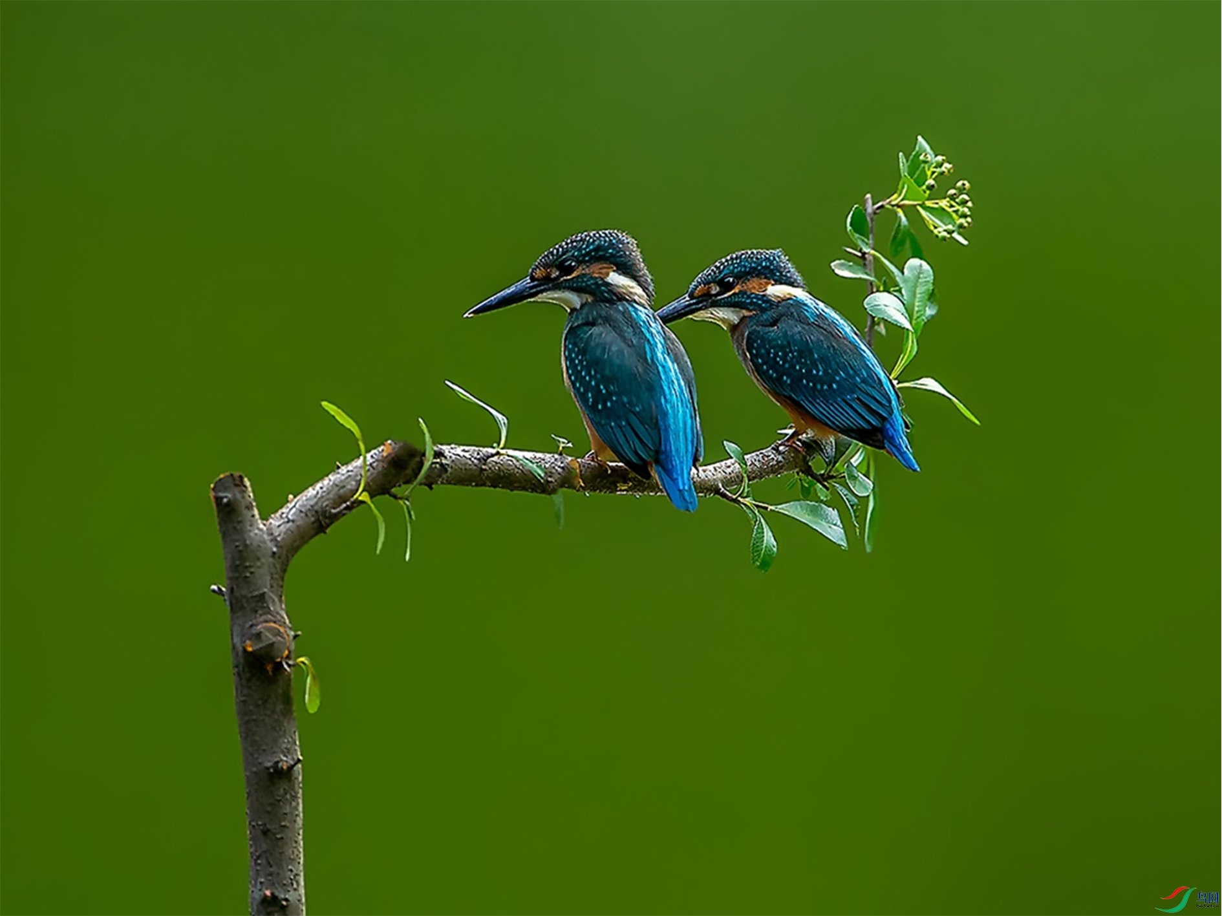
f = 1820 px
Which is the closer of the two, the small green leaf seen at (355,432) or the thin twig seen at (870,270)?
The small green leaf is nearer.
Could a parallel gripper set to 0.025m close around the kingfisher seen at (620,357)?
no
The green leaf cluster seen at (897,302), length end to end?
I make the green leaf cluster seen at (897,302) about 0.169m.
